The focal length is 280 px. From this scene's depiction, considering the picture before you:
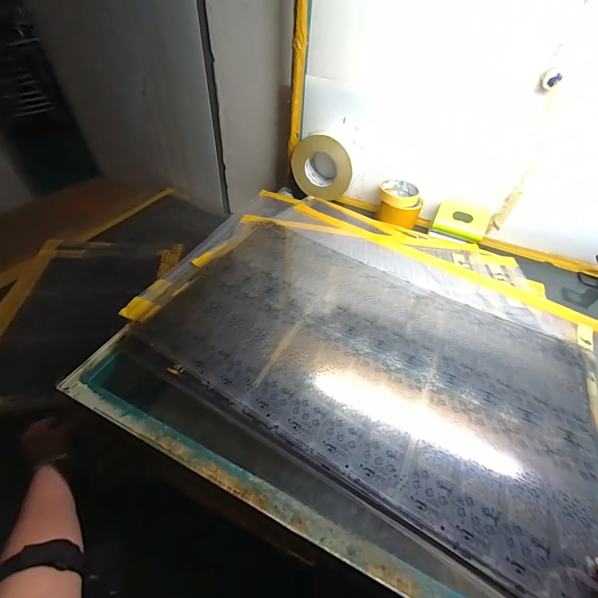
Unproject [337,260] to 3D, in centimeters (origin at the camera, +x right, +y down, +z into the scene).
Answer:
(7.3, -7.3, 53.0)

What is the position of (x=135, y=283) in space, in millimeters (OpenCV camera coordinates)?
(-419, -39, 726)

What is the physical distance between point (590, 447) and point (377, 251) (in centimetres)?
39.1

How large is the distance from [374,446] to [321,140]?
585mm

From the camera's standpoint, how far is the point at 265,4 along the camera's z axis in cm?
57.8

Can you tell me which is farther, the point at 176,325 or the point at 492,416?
the point at 176,325

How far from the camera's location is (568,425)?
0.34 meters

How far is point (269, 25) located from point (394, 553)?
0.89 meters

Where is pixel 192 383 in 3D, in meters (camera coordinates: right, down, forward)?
(-0.132, 0.105, 0.352)

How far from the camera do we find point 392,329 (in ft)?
1.39

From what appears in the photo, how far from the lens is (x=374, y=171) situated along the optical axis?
0.67 m

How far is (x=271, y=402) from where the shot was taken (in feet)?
1.11

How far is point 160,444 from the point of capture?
31.1cm

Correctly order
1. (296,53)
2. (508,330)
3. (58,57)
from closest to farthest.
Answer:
(508,330)
(296,53)
(58,57)

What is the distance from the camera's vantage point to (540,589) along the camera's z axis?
0.25m

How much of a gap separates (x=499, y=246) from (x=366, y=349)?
47.2cm

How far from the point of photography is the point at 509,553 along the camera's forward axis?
0.858 ft

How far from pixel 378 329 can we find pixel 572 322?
1.088 feet

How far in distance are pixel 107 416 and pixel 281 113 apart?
719mm

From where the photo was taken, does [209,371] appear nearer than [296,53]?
Yes

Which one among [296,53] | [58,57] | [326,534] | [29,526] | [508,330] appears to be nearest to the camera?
[326,534]

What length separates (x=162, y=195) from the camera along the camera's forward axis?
107.9 centimetres

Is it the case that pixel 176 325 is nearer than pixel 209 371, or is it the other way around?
pixel 209 371
